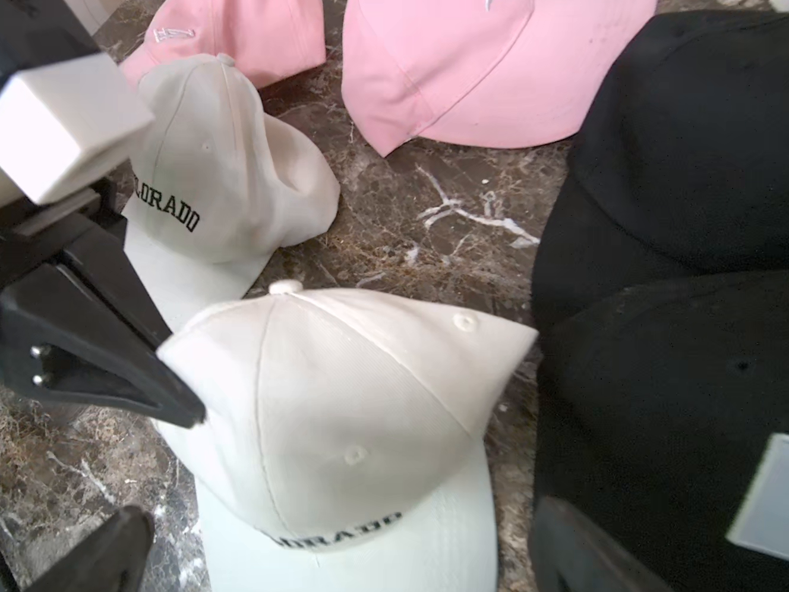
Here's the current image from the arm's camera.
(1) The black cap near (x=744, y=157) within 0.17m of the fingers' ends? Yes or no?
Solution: No.
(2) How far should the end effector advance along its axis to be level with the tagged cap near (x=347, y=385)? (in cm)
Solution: Around 4.8cm.
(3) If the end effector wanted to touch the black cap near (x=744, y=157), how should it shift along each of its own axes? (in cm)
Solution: Right: 18.5cm; up: 5.9cm; forward: 13.2cm.
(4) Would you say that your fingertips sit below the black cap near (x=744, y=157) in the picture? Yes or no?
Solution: Yes.
